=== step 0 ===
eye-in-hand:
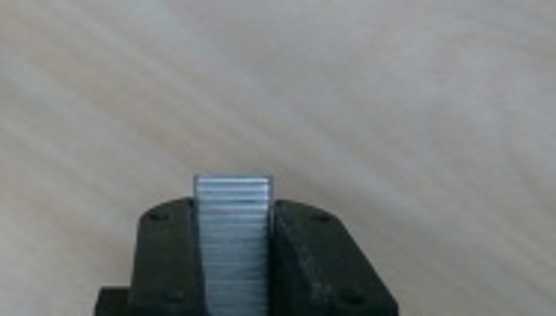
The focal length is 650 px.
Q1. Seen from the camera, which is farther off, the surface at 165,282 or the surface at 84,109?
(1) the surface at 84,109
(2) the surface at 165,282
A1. (1) the surface at 84,109

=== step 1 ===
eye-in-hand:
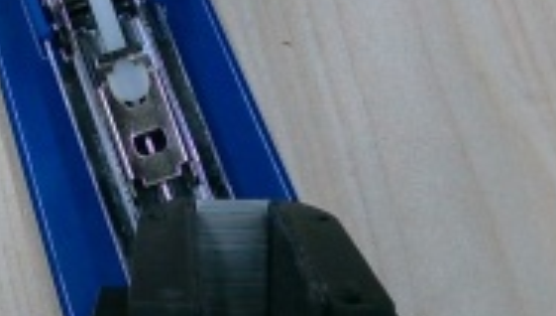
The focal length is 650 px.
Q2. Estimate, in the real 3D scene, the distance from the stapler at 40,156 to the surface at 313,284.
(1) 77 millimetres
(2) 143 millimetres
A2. (1) 77 millimetres

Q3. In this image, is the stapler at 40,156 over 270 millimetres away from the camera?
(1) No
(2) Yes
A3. (1) No

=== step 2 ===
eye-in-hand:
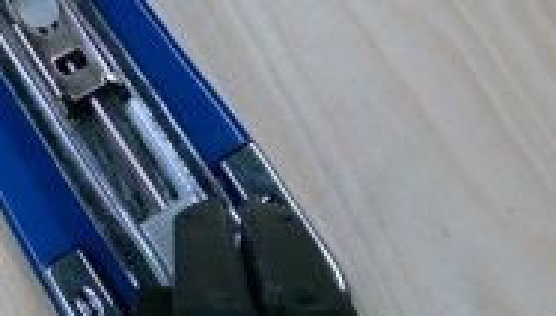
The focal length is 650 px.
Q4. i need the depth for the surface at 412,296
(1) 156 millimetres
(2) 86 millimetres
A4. (1) 156 millimetres

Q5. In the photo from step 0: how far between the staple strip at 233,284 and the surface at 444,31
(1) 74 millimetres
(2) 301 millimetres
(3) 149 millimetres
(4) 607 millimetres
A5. (1) 74 millimetres

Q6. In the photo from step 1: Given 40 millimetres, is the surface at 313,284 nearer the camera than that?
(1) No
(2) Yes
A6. (1) No

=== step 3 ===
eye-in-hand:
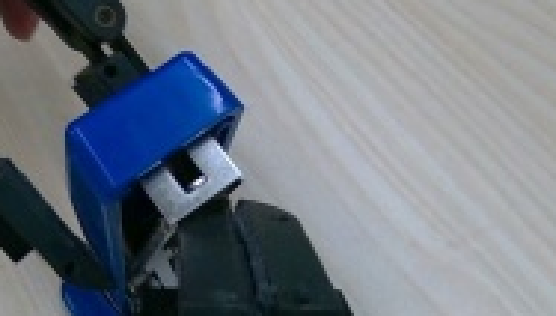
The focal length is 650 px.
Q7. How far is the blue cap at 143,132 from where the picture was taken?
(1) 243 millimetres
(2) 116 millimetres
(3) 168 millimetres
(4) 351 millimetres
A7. (2) 116 millimetres

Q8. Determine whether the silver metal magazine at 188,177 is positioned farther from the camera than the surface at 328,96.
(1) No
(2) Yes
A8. (1) No

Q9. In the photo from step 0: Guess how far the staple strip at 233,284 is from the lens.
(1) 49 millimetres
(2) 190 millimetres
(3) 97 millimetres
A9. (3) 97 millimetres

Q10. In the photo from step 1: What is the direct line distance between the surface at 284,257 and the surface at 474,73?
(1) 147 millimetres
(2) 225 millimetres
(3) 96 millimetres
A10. (3) 96 millimetres

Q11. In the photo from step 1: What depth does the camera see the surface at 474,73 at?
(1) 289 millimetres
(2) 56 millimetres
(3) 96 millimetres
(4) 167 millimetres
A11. (4) 167 millimetres

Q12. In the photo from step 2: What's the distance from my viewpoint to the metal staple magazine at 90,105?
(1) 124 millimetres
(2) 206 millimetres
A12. (1) 124 millimetres

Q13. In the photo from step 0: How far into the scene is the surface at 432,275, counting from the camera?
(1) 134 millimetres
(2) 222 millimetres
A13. (1) 134 millimetres

